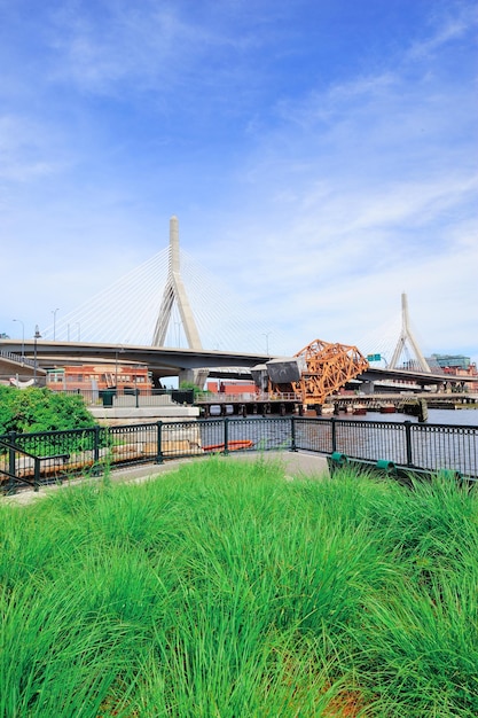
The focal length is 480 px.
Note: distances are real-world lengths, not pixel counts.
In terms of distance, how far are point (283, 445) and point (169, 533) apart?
30.9ft

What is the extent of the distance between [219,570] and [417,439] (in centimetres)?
852

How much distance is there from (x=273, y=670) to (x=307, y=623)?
1.89 ft

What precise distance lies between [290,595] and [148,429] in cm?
1373

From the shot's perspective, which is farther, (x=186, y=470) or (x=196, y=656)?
(x=186, y=470)

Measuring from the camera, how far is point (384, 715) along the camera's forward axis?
2.42 m

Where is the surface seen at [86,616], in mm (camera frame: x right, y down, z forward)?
(-914, 1544, 2906)

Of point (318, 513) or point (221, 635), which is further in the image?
point (318, 513)

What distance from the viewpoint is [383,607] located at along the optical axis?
3.05m

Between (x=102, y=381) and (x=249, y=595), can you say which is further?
(x=102, y=381)

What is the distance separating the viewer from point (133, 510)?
4996 mm

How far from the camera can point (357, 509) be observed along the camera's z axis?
16.7 ft

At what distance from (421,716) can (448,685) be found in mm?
209

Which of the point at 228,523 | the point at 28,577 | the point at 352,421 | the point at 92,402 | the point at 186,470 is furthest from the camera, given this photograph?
the point at 92,402

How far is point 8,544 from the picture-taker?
4.08 m

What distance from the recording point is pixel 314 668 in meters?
2.60

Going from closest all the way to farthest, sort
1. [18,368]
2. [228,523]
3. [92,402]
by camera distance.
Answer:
1. [228,523]
2. [92,402]
3. [18,368]

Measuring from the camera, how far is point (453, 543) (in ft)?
13.3

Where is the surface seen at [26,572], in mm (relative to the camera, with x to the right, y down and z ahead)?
(-1609, 1622, 3676)

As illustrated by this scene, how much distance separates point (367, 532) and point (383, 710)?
83.6 inches

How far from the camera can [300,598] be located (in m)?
3.09

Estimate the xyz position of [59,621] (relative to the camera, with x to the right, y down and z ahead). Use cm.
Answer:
(-100, 146, 271)

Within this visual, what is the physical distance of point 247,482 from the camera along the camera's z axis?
6.51 m
